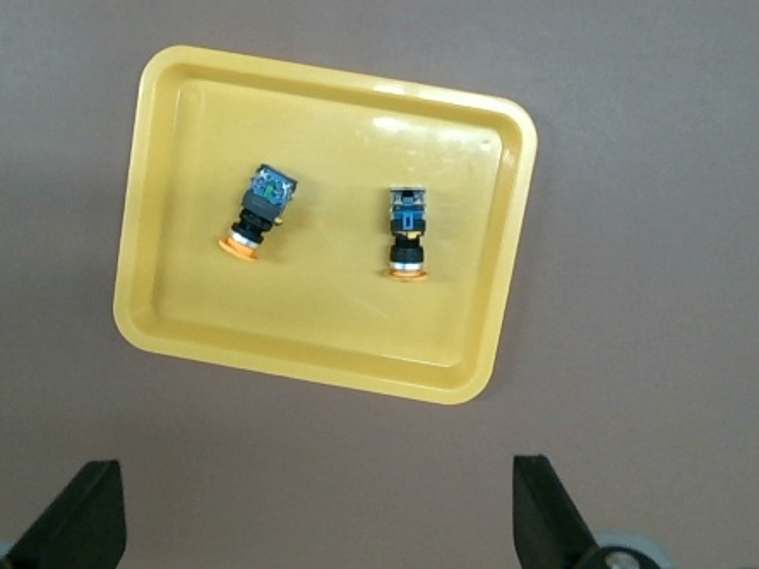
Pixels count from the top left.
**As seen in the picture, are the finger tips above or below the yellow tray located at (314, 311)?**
below

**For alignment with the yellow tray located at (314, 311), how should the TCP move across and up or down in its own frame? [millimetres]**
28 millimetres to the left, then 65 millimetres down

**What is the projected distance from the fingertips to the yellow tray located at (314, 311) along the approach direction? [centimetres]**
roughly 42.6 centimetres

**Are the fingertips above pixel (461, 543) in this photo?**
yes

